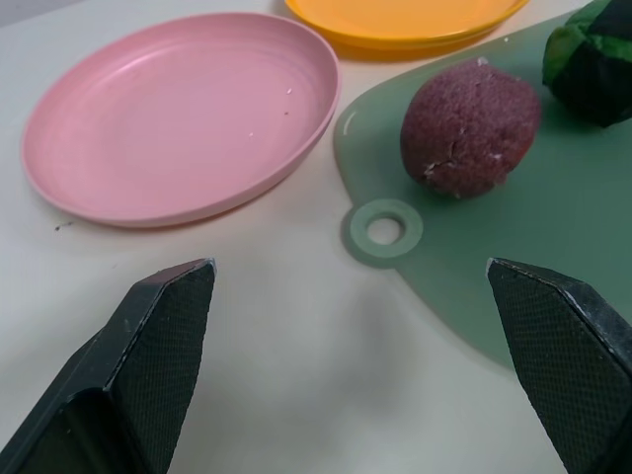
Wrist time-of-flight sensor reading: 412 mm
Which is at less depth: the point at 496,53 or the point at 486,133? -> The point at 486,133
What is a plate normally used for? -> A plate is normally used for serving or holding food.
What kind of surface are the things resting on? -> They are on a plain, pale, flat surface that looks like a tabletop.
What's the distance to the pink plate at pixel 178,118 from the camera position? Give it in cm. Round it. -> 26 cm
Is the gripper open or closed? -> It is open.
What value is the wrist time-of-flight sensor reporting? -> The wrist time-of-flight sensor is reporting 412 mm.
